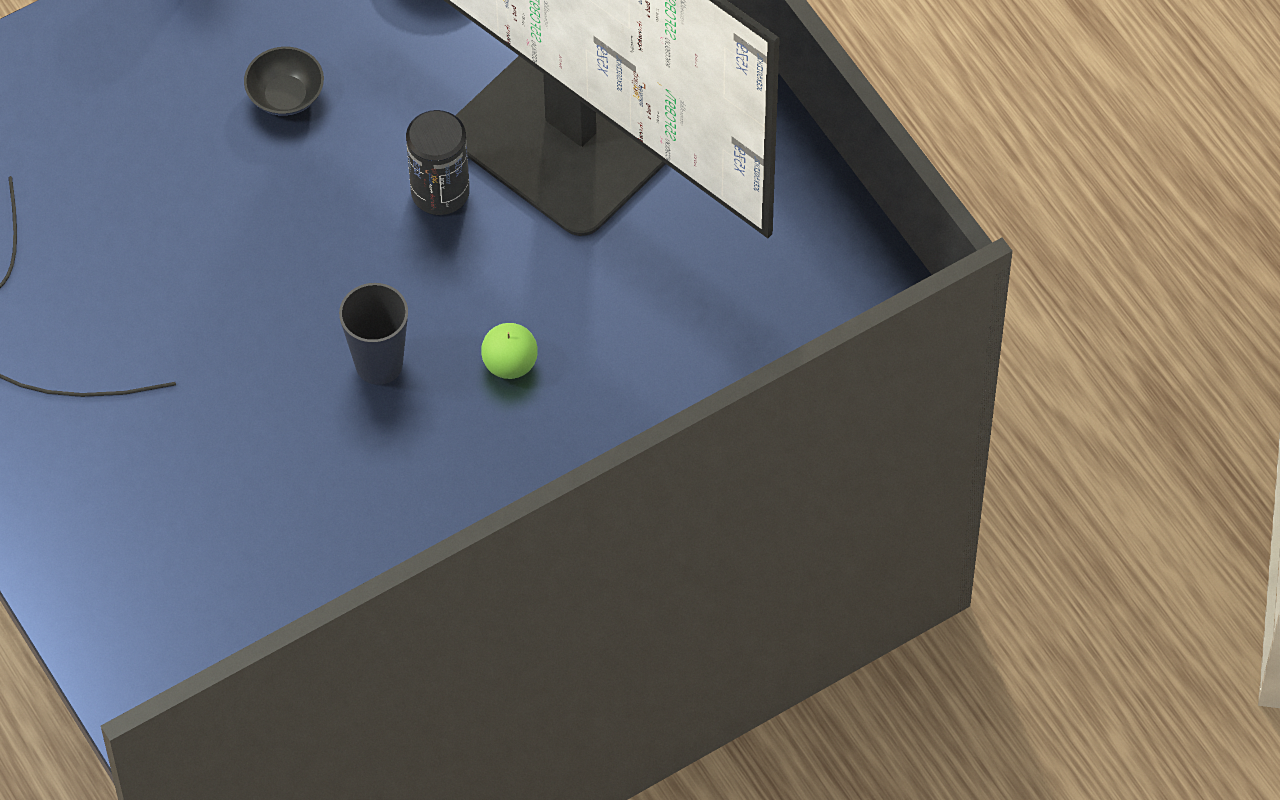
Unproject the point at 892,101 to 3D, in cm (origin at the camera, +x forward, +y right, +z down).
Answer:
(619.1, 32.7, -38.6)

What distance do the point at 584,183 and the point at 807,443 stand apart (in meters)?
0.412

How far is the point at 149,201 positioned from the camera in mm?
5363

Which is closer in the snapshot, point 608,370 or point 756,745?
point 608,370

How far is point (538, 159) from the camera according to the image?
211.63 inches

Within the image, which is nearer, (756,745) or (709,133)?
(709,133)

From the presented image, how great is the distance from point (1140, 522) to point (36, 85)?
1.467 meters

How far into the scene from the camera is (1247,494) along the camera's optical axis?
5902 mm

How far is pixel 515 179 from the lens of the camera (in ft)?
17.594

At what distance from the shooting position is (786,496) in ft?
17.309

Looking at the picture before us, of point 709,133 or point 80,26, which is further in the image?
point 80,26

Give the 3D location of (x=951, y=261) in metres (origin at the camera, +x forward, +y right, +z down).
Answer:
(5.231, 0.341, -0.152)

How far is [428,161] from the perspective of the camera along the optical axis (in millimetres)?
5251

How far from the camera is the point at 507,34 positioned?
528.7cm

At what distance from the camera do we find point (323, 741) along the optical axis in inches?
201.01

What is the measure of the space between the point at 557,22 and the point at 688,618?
0.702 m

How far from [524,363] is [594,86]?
12.30 inches
